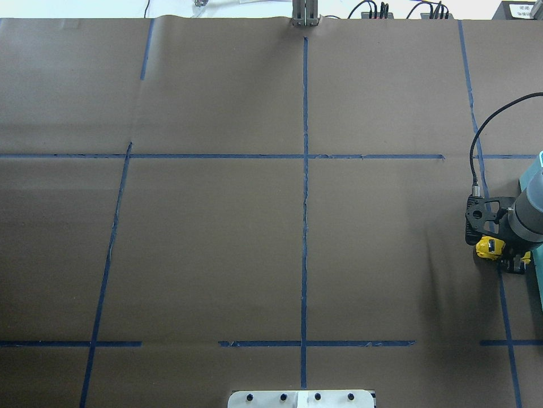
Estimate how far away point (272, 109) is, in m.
0.941
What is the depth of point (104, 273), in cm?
79.9
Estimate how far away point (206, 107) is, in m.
0.939
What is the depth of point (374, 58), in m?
0.994
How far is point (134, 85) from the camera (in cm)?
96.4
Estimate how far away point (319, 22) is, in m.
1.028
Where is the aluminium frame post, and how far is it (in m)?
(304, 12), 0.990 m
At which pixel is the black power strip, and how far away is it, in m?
(443, 12), 1.128 m
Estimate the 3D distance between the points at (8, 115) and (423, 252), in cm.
100.4
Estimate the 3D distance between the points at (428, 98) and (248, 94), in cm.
43.7
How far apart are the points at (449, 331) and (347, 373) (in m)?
0.215
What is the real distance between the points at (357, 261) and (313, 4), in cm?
63.7
